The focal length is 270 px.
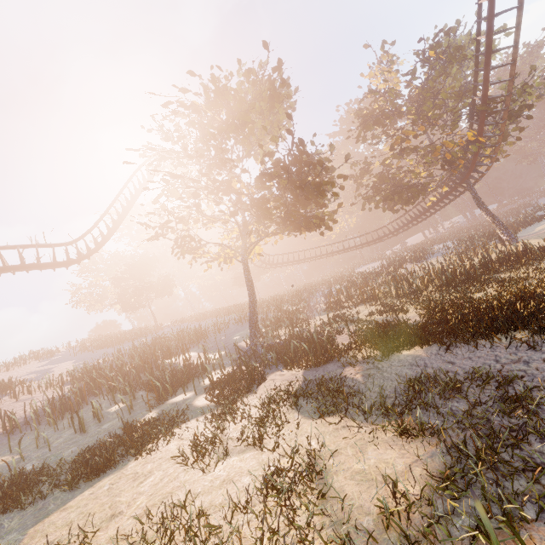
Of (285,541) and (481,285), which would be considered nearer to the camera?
(285,541)

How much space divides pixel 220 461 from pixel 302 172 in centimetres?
1077

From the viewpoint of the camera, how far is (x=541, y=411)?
4582 mm

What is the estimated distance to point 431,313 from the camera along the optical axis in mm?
11320

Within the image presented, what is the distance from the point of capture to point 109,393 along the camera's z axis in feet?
47.8

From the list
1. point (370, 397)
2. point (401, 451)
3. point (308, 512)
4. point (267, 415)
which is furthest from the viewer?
point (267, 415)

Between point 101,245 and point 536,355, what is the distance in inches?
1025

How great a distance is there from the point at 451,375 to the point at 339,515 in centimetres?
442

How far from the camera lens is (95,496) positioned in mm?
6566

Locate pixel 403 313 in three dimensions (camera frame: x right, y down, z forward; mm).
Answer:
(6599, 2085, 13758)

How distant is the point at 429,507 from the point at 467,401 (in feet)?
8.49

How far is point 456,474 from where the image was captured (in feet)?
13.1

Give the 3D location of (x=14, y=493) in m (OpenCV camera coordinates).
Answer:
(-6.92, 5.91, 7.29)

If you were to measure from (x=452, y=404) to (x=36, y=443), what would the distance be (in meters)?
14.0

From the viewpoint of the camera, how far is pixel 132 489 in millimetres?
6391

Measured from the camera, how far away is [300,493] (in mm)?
4582

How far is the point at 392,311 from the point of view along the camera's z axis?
14531 millimetres

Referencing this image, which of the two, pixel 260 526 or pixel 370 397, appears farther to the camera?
pixel 370 397

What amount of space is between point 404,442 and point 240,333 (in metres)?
17.1

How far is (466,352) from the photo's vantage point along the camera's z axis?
7.54 metres

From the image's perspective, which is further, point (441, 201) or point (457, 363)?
point (441, 201)

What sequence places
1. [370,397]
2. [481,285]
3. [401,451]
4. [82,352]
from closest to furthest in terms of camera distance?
[401,451] < [370,397] < [481,285] < [82,352]

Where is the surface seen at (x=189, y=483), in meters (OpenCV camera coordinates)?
(-1.81, 4.60, 5.95)
